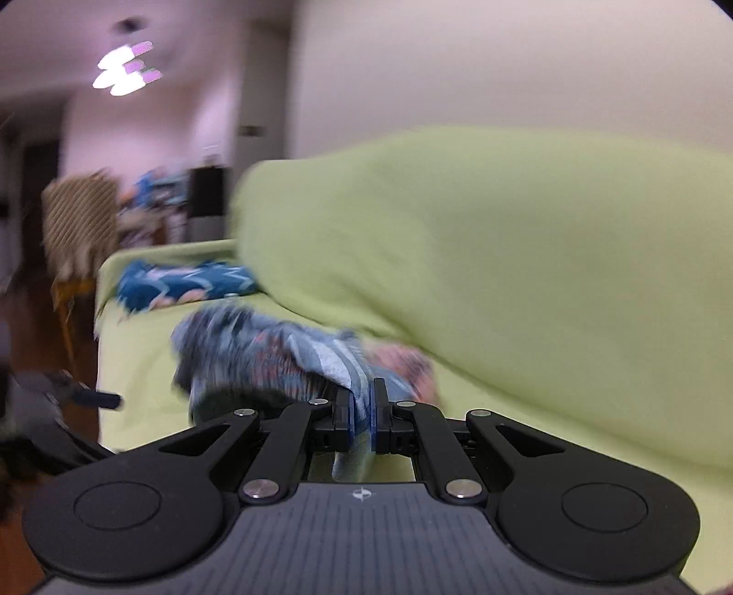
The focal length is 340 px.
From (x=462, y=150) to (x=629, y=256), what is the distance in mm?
331

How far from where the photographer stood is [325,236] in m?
0.877

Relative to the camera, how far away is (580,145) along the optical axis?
1.193ft

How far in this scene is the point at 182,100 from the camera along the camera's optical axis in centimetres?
284.8

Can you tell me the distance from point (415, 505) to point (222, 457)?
4.1 centimetres

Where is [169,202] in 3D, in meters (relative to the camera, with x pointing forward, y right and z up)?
(2.729, -1.793, 1.024)

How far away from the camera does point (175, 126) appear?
2.920m

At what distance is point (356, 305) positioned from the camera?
0.806m

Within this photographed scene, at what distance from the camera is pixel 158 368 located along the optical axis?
0.561 m

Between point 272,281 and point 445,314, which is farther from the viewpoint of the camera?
point 272,281

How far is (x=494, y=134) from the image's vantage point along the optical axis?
0.483 m

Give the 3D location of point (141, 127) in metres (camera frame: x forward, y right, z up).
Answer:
(2.757, -2.401, 2.024)

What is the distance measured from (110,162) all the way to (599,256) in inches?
163.06

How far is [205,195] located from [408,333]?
2516 millimetres

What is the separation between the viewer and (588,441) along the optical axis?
0.391 m

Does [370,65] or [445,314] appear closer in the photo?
[445,314]

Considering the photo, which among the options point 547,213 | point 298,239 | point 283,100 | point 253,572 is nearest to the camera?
point 253,572

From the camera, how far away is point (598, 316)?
380mm

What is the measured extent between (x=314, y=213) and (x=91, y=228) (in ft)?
4.164

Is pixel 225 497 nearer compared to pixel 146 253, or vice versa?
pixel 225 497

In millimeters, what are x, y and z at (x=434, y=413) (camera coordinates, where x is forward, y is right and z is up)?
(96, 21, -29)

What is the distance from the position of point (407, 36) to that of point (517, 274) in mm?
1104

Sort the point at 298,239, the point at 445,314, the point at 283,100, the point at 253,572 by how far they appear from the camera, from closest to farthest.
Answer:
the point at 253,572 < the point at 445,314 < the point at 298,239 < the point at 283,100
